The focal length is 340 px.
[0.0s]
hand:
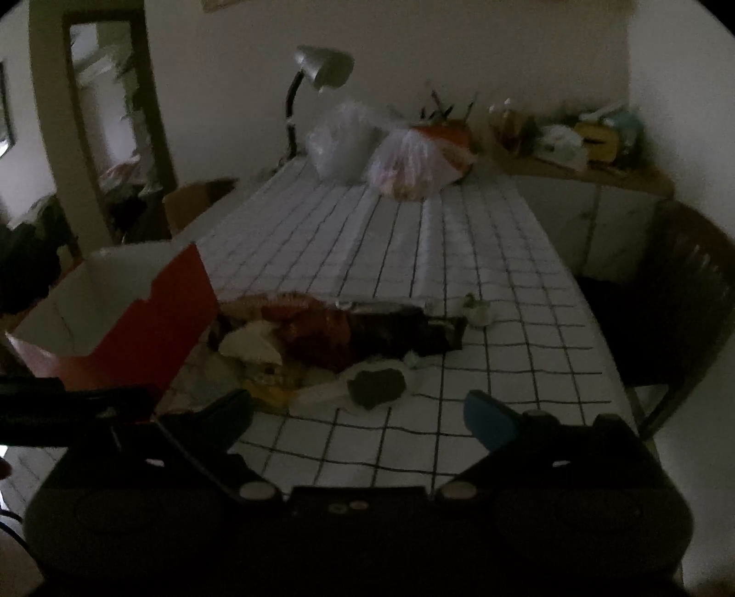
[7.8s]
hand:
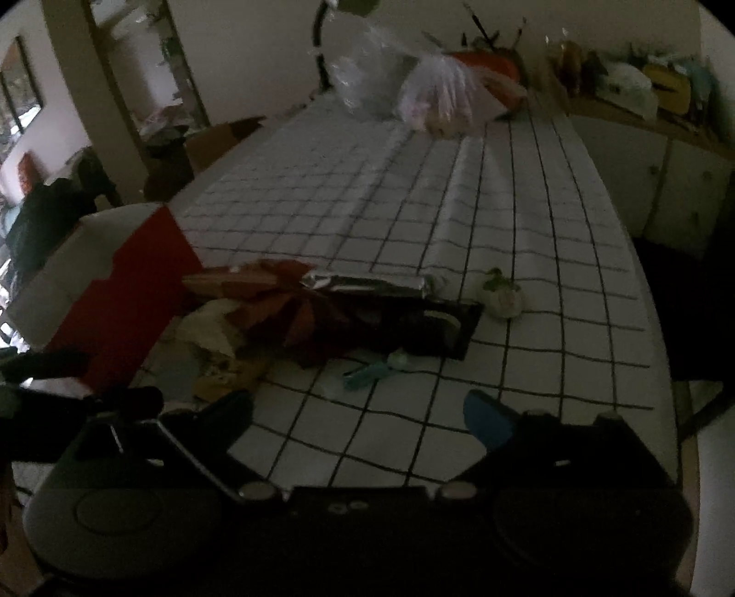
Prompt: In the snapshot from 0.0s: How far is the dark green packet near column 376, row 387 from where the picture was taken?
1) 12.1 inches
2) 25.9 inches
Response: 1)

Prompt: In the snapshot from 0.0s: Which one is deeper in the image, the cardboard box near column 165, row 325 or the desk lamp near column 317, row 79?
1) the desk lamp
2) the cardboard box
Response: 1)

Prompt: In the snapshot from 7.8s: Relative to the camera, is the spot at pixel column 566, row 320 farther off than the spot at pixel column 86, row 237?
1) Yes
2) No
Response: 2)

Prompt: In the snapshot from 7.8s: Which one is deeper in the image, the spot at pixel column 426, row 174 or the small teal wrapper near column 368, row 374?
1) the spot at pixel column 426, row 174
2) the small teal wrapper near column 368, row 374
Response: 1)

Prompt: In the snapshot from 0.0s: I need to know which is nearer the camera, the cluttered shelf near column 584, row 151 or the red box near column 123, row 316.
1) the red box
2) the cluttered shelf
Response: 1)

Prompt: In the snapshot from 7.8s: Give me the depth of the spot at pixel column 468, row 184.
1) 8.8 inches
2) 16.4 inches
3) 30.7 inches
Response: 2)

